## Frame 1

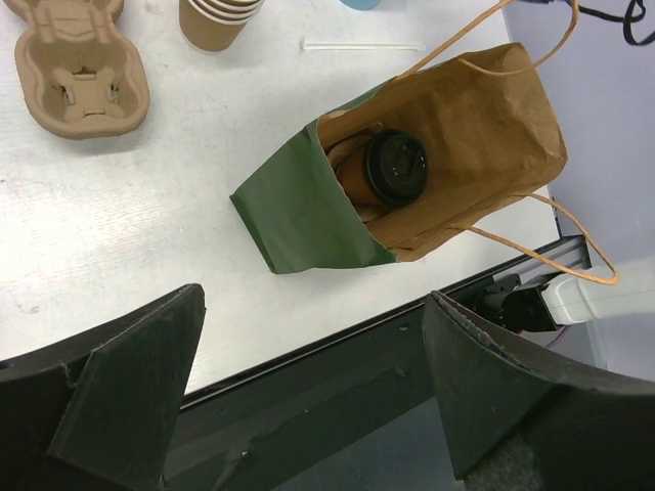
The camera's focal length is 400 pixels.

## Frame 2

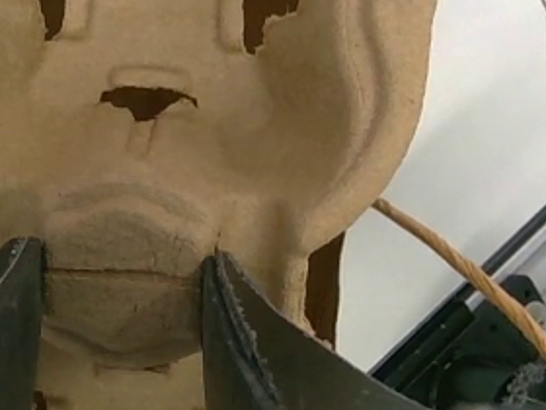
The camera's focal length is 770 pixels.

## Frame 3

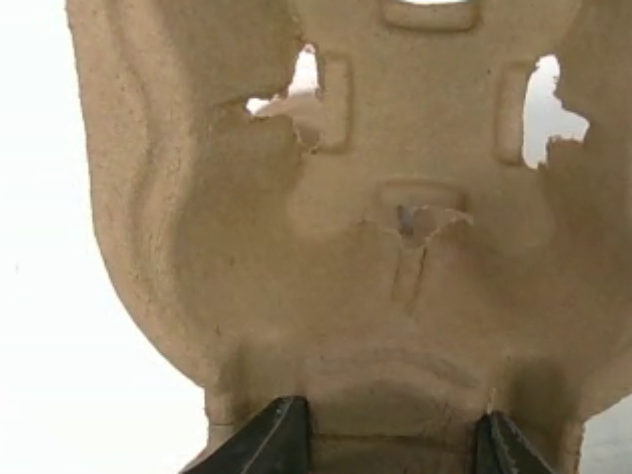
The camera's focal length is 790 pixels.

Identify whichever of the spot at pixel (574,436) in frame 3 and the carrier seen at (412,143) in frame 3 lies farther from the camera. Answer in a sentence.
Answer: The carrier seen at (412,143) in frame 3 sits farther back.
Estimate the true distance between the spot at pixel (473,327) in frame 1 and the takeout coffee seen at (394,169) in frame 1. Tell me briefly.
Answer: Best guess: 35.7cm.
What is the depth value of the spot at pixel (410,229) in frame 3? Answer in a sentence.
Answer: It's roughly 16.7cm from the lens.
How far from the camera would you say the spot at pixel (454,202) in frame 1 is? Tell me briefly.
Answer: Depth: 39.5cm.
